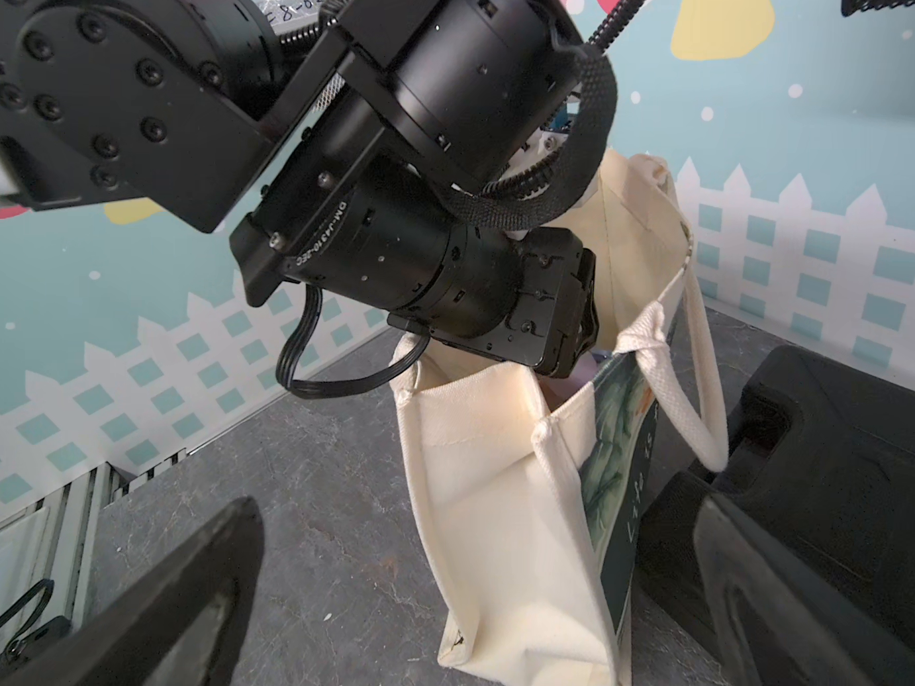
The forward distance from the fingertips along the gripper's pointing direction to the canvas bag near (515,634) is 10.3 cm.
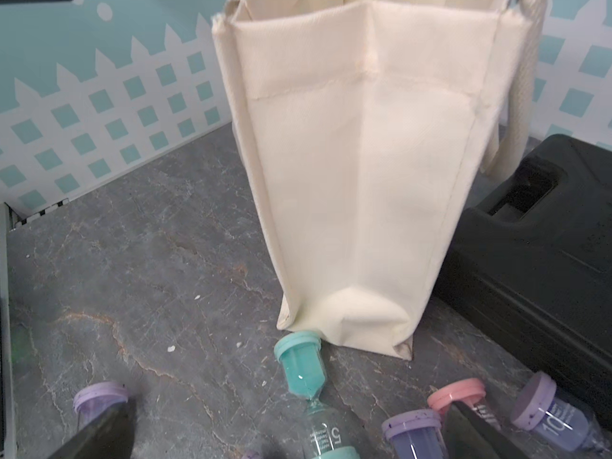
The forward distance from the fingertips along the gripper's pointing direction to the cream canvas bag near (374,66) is 10.4 cm.
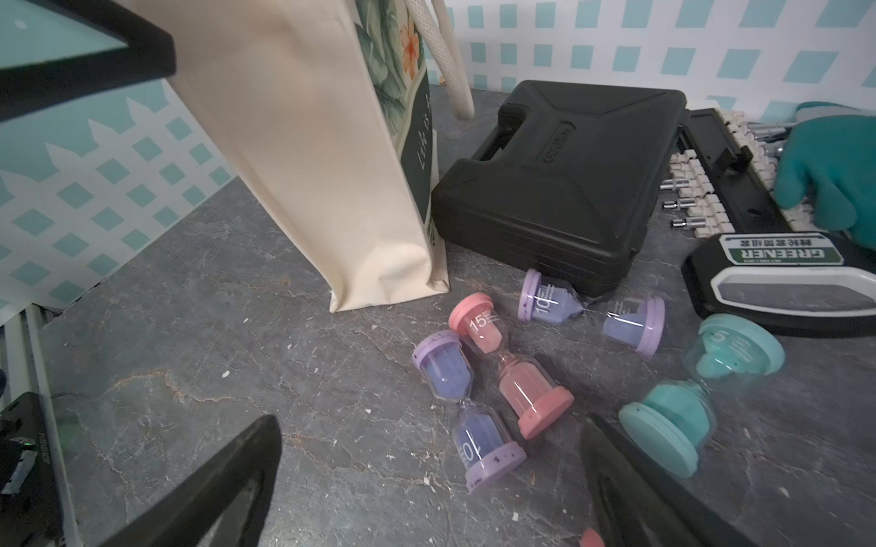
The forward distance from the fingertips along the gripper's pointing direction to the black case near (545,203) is 20.5 cm.
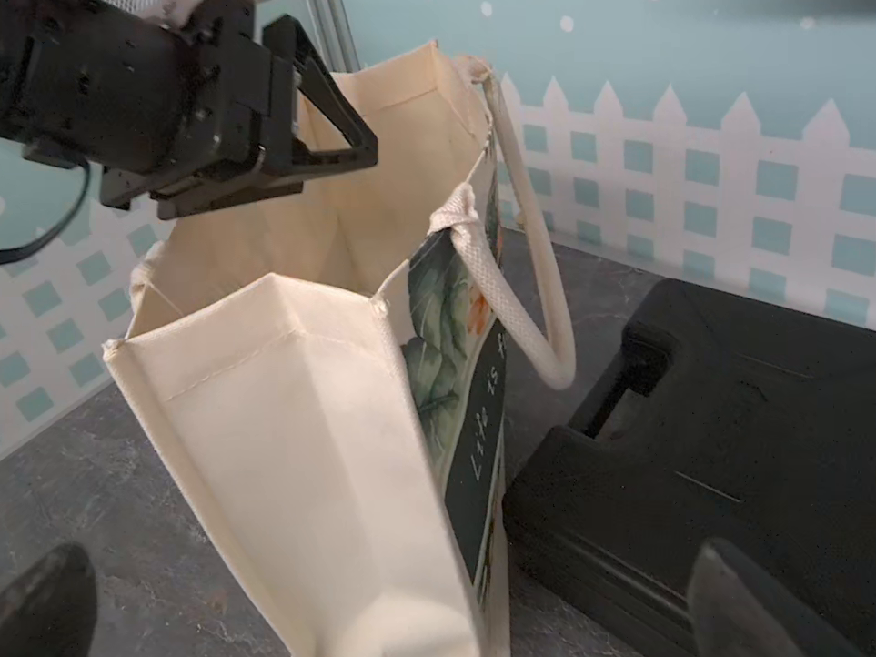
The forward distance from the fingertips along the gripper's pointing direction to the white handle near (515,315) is 17.5 cm.
